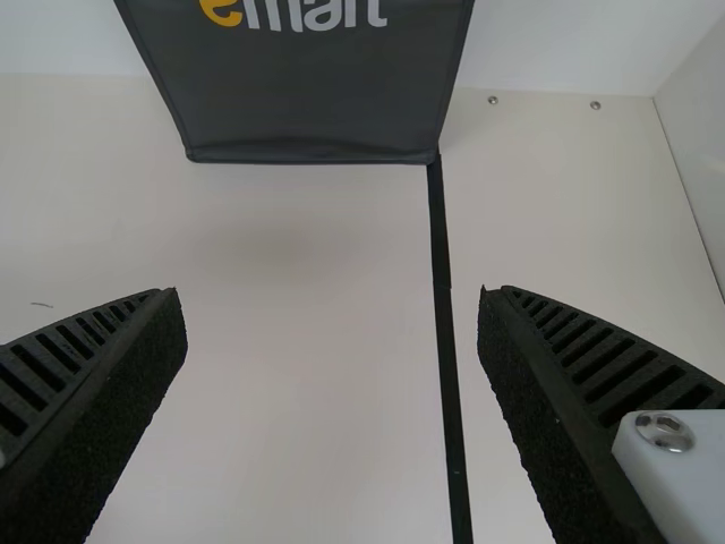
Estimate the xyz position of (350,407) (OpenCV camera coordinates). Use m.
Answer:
(-0.012, 0.127, 0.418)

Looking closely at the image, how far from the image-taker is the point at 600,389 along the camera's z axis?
7.7 cm

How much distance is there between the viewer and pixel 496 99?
0.593m

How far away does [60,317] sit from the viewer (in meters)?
0.443

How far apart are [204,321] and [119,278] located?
0.345ft

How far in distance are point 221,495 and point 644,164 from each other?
23.93 inches

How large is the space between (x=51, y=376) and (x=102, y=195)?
19.63 inches

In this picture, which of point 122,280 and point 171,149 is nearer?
point 122,280

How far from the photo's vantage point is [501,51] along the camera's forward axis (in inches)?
21.57

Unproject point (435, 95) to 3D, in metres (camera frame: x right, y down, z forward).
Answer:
(0.073, -0.177, 0.447)

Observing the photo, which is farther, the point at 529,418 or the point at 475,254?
the point at 475,254

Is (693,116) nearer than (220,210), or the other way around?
(220,210)

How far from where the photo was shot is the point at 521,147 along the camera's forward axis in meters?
0.560

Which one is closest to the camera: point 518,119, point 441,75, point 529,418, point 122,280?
point 529,418

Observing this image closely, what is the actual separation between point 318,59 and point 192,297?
0.262 meters

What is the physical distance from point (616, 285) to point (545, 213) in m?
0.111

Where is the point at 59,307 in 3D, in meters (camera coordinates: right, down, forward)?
(-0.308, 0.037, 0.446)

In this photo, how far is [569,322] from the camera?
0.309ft

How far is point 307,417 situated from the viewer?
0.412m

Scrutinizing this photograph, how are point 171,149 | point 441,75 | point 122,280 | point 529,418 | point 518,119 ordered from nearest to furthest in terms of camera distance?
1. point 529,418
2. point 441,75
3. point 122,280
4. point 171,149
5. point 518,119

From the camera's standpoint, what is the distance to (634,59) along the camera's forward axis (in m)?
0.557

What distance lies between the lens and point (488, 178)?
537mm

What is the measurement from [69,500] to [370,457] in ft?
1.185
